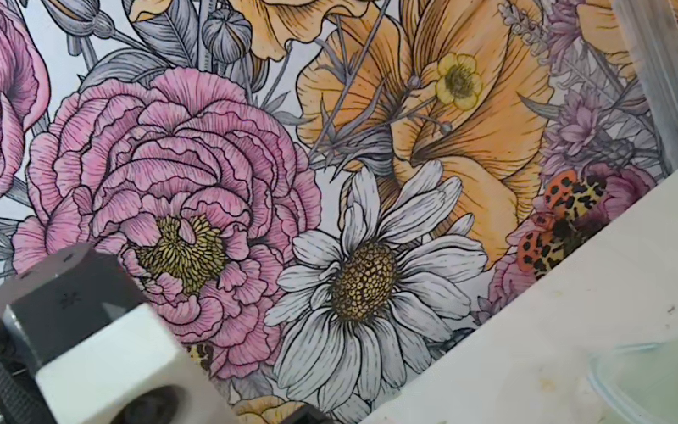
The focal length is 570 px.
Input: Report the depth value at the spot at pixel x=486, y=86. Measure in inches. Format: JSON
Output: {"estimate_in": 27.6}
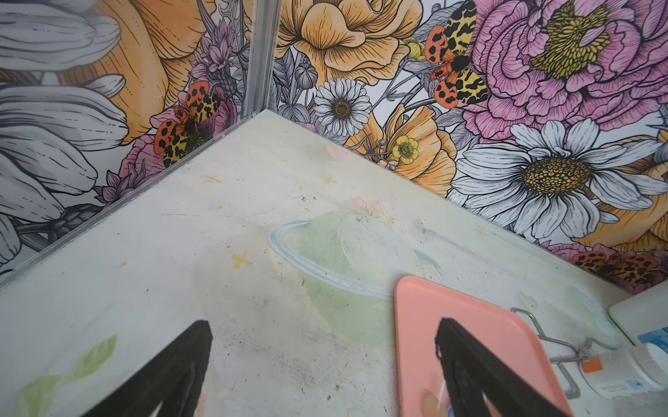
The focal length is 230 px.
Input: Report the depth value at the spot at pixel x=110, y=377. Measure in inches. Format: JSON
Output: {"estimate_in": 7.2}
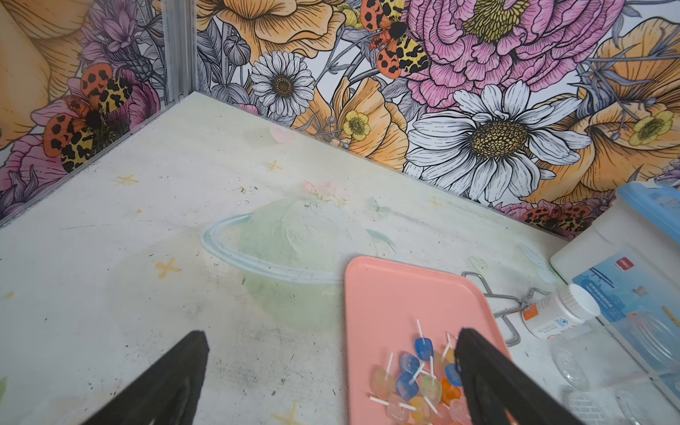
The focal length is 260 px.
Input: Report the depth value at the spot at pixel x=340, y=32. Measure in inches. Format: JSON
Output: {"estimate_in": 17.4}
